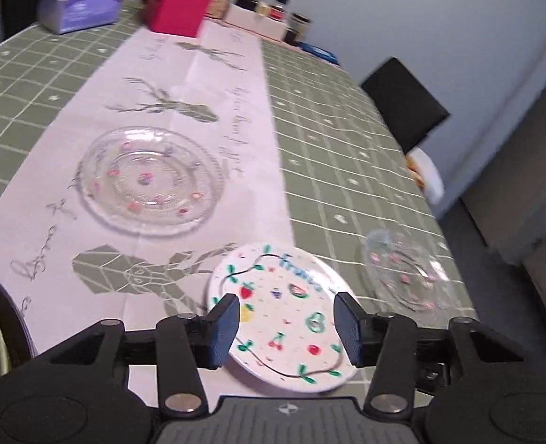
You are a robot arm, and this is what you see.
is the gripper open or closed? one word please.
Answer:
open
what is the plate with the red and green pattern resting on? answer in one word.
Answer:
table
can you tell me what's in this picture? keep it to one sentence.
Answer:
a long table with a floral cloth holds a white plate with a red and green pattern and some clear glass dishes, with black gripper fingers at the bottom and dark chairs along the right.
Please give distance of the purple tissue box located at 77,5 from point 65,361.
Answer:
My estimate is 67.6 centimetres.
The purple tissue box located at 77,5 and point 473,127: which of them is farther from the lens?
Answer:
Point 473,127 is the more distant one.
